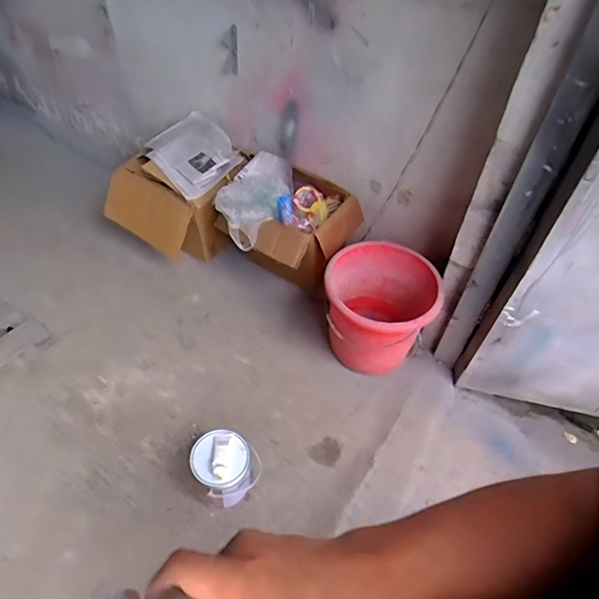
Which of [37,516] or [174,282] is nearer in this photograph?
[37,516]

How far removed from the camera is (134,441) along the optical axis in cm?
143.6

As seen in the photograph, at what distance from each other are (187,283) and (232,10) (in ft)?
3.363

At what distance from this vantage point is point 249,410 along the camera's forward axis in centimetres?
152.8

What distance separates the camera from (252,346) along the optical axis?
1755 millimetres

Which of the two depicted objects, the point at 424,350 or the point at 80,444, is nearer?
the point at 80,444

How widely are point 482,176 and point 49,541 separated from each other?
152.9 centimetres

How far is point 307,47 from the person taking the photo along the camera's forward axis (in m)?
1.536

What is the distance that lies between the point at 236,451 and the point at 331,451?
0.361m

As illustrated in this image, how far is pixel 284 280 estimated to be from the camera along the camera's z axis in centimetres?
196.4

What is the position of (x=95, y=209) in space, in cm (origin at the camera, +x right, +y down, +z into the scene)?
(-99.1, -43.8, 224.3)

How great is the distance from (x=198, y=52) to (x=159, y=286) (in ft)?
3.150

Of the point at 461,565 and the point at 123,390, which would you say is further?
the point at 123,390

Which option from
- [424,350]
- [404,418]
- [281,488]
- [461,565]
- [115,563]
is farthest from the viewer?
[424,350]

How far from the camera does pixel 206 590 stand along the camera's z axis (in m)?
0.245

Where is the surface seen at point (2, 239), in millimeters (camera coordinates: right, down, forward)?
(-1465, -297, 2274)

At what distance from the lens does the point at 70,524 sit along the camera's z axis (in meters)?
1.260

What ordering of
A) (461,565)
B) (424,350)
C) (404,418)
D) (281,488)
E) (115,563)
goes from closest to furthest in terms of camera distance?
(461,565) < (115,563) < (281,488) < (404,418) < (424,350)

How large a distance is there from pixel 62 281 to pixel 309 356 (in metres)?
1.065

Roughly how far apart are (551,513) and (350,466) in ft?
3.857

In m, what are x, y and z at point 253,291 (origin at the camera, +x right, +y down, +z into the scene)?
(-0.197, -0.035, 1.962)

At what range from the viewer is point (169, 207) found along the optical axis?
1823 mm

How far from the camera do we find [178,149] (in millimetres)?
1833
